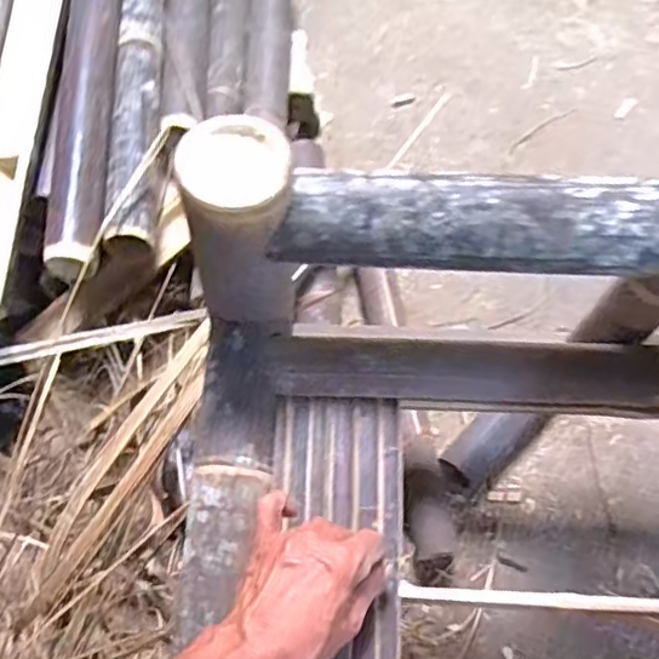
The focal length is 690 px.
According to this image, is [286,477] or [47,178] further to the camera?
[47,178]

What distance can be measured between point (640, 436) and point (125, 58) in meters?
0.81

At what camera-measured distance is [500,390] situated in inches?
23.63

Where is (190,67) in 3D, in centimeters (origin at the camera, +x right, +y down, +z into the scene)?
(-18.8, -34.0, 96.0)

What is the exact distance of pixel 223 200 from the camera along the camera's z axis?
45.9cm

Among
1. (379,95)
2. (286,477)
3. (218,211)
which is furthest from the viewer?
(379,95)

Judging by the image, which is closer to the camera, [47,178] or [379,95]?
[47,178]

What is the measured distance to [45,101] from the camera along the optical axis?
84.2 cm

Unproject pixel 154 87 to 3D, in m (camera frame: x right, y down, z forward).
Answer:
(-0.222, -0.295, 0.899)

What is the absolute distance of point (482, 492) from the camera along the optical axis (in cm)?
87.7

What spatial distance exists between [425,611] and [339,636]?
1.384 feet

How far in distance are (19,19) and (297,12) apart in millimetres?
468

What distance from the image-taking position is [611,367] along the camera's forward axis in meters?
0.61

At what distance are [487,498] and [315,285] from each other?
1.152ft

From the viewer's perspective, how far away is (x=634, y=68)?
115.1 cm

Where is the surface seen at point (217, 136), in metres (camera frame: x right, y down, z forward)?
(-0.076, -0.124, 0.473)

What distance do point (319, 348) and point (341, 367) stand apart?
0.082 ft

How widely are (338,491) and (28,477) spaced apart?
1.563ft

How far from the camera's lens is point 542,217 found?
1.612ft

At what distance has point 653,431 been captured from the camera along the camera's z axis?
0.92 meters

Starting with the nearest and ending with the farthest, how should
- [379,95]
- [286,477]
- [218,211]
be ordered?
1. [218,211]
2. [286,477]
3. [379,95]

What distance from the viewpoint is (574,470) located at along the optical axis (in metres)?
0.89

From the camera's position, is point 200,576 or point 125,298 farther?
point 125,298
